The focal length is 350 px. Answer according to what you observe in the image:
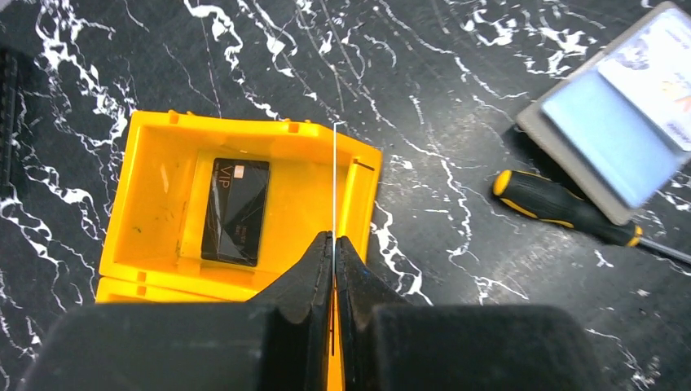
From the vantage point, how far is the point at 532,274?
10.67 inches

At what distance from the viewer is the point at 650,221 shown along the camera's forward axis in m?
0.262

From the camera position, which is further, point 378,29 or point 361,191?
point 378,29

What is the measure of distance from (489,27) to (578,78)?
0.272ft

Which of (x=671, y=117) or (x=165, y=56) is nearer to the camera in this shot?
(x=671, y=117)

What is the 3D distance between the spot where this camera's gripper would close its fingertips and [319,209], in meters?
0.150

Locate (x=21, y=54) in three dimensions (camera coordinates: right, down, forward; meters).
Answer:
(-0.337, -0.153, 0.370)

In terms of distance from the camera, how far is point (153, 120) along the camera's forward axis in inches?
9.84

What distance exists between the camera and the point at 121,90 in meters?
0.346

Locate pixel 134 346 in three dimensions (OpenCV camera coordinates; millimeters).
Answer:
(-18, 13, 31)

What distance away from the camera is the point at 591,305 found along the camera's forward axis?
0.861 ft

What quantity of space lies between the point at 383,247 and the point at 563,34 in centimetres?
22.9

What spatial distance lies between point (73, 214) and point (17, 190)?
0.073m

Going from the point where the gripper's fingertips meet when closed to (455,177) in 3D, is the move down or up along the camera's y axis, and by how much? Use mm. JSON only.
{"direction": "up", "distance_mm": 35}

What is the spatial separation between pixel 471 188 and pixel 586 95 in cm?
10.5

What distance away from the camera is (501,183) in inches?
10.20

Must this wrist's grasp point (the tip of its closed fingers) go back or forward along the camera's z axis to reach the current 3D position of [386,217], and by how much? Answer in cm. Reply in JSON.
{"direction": "forward", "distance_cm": 14.4}

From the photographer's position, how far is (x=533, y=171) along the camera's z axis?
0.914 ft

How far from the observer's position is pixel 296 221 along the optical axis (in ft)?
0.987

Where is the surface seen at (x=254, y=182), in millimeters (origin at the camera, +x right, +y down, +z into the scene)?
(-74, -15, 310)

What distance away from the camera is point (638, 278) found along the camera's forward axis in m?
0.259

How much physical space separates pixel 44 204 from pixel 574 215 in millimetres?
472

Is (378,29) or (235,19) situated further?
(235,19)

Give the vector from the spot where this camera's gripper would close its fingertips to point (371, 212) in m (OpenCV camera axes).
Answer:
(0.027, -0.007, 0.125)

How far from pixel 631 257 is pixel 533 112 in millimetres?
132
